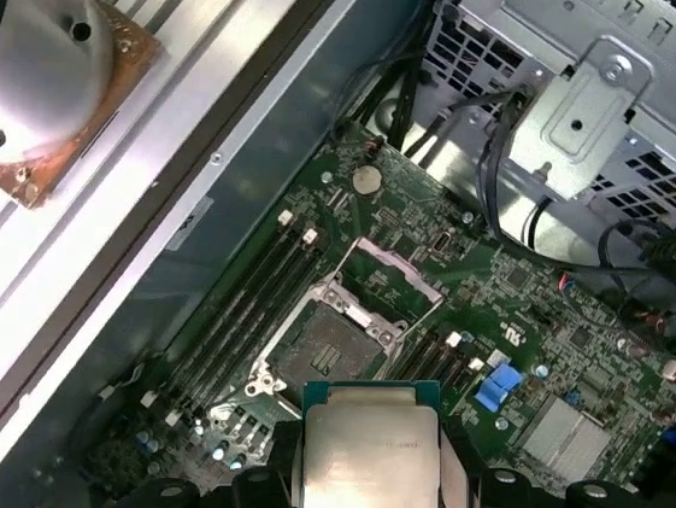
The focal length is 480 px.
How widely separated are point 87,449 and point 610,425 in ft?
1.130

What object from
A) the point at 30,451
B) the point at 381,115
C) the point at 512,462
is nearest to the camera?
the point at 30,451

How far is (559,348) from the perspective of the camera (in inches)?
12.66

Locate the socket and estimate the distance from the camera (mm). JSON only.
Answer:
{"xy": [328, 349], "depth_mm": 322}

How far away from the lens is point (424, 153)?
346 millimetres

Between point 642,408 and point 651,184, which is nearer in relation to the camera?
point 651,184

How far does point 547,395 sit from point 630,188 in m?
0.146

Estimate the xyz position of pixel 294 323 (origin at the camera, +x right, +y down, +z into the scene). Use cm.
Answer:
(-2.9, 4.7, 32.3)

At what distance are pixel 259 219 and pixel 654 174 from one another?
24.2 cm

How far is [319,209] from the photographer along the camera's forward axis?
12.99 inches

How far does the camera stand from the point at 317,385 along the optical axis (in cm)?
15.6

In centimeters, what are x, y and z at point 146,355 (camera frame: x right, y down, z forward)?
(-12.6, 6.6, 31.5)

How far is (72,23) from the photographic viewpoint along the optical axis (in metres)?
0.324

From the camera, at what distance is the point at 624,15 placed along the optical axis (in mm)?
250

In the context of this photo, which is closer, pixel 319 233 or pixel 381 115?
pixel 319 233

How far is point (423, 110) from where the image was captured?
0.351 m

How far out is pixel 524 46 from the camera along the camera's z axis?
0.253m

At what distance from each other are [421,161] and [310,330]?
144 mm

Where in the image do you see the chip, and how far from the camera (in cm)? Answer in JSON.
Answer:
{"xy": [370, 459], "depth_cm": 15.0}
